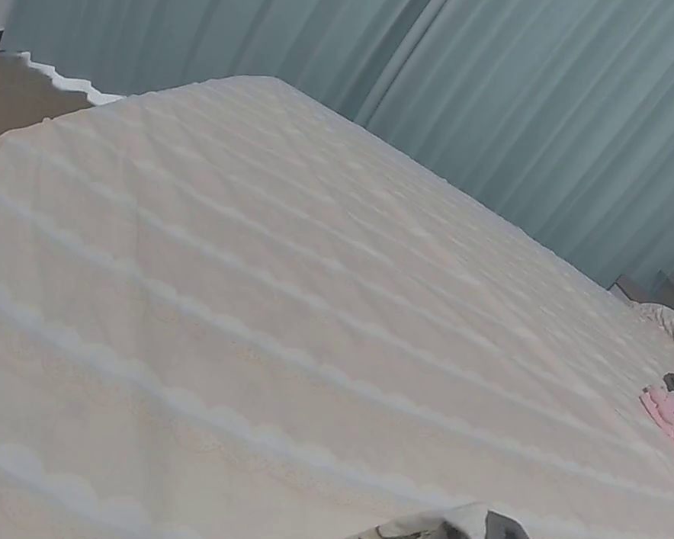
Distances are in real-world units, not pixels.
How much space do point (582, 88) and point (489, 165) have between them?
460 mm

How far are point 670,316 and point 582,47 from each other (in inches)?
42.64

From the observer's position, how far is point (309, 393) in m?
0.276

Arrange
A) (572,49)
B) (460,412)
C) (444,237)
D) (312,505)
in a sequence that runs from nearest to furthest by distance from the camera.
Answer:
(312,505) < (460,412) < (444,237) < (572,49)

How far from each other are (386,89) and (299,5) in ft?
1.391

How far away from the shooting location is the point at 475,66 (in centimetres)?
125.1

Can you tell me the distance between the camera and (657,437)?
43.7 centimetres

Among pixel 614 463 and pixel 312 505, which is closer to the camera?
pixel 312 505

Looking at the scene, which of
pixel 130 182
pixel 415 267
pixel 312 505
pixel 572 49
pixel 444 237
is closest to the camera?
pixel 312 505

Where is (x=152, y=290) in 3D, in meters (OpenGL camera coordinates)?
(-0.134, -0.012, -0.291)

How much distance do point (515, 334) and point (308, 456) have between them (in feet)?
1.241

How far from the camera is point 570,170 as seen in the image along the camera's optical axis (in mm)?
1346

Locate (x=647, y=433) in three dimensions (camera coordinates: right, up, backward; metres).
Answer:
(0.456, -0.249, -0.438)

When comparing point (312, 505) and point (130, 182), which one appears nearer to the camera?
point (312, 505)

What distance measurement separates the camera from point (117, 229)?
12.82 inches

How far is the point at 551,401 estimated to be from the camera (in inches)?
15.78

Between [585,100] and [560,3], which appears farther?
[585,100]

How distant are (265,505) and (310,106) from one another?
98.8 cm

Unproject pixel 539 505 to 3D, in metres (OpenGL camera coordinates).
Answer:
(0.154, -0.194, -0.258)

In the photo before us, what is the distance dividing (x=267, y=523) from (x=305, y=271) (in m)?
0.248

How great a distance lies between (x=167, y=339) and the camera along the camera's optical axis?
26.2 cm

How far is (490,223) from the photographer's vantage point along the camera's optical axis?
100.2cm

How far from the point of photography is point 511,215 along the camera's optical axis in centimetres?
147.5
